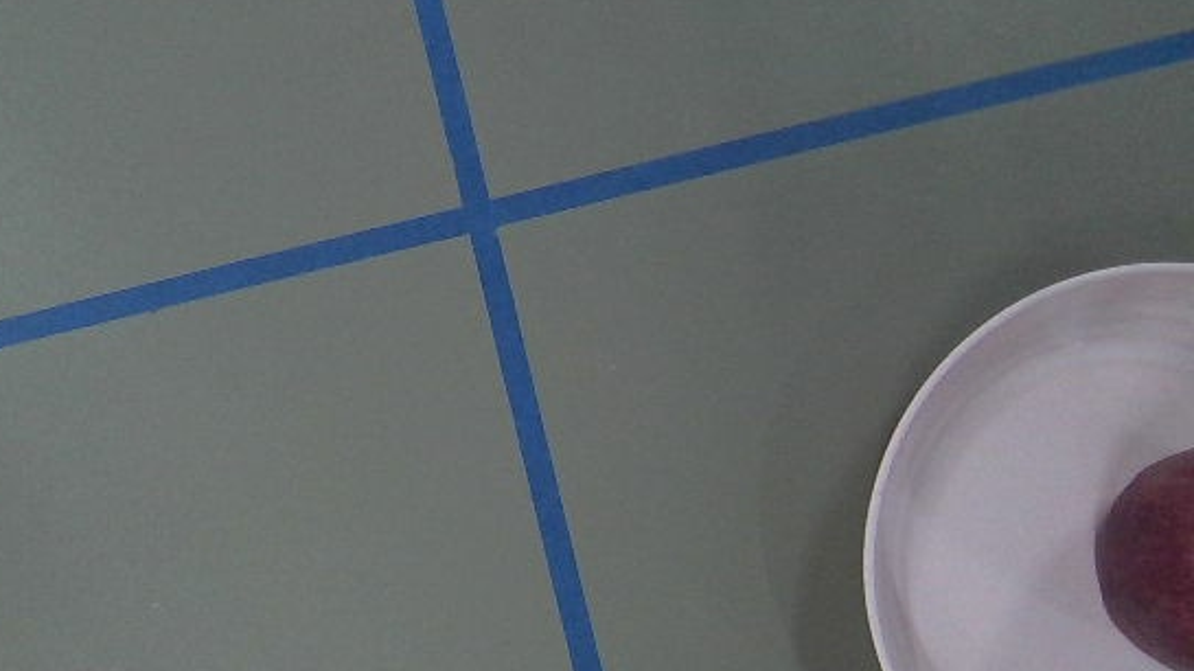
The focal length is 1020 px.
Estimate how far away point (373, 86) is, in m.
0.37
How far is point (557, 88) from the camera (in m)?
0.37
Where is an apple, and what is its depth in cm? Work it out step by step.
Location: (1146, 527)
Edges: (1144, 470), (1144, 650)
Size in the image = 650 - 470 = 180 px
Physical size ≈ 5.7 cm
Depth = focal length · physical size / size in the image = 1020 · 5.7 / 180 = 32.3 cm
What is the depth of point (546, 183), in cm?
36.7
